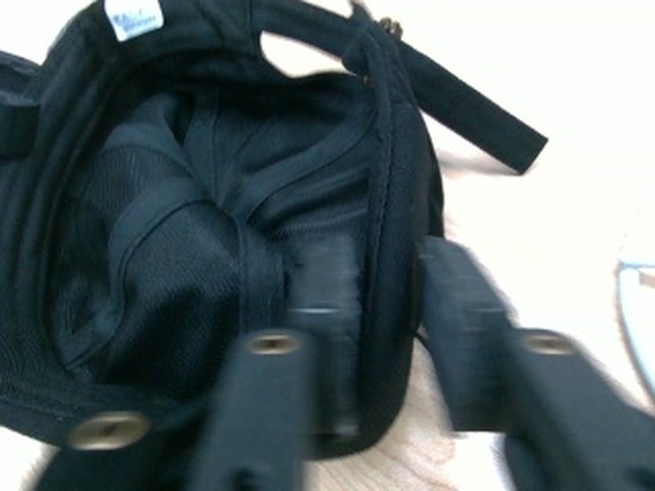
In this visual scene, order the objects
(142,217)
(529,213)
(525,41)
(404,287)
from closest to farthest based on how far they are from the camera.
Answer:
(404,287), (142,217), (529,213), (525,41)

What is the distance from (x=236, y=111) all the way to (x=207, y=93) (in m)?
0.016

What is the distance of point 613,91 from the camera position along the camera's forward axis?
0.188m

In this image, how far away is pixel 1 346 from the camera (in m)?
0.146

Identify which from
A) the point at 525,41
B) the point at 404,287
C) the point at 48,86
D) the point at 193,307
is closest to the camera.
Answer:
the point at 404,287

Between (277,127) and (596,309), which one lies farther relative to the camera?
(277,127)

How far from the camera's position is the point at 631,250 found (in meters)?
0.145

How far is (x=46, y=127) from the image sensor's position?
184 mm

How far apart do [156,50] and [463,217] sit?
147 millimetres

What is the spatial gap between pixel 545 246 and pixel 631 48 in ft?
0.395

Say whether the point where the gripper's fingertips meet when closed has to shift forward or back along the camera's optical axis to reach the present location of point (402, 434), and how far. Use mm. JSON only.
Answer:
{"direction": "forward", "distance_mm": 22}

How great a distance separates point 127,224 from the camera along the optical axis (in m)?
0.146

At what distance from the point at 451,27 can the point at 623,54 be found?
0.275ft

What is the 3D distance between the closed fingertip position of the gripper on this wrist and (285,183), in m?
0.073

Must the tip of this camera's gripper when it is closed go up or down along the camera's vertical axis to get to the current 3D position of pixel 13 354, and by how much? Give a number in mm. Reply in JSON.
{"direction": "down", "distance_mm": 28}

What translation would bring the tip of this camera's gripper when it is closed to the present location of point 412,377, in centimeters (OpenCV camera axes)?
(1.3, 3.6, 3.0)

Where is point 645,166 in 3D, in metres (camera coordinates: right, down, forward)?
(0.123, -0.030, 0.165)

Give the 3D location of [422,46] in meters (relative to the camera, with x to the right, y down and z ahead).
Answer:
(0.050, -0.105, 0.231)

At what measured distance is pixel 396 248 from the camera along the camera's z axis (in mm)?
99

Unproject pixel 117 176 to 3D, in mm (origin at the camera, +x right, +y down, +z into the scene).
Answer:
(-76, -25, 165)

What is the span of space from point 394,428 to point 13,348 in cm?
12.4

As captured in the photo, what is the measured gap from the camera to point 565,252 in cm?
15.4

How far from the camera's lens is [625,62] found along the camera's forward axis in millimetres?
196

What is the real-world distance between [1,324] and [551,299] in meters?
0.183

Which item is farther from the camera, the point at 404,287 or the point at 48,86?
the point at 48,86

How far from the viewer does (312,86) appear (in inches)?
7.47
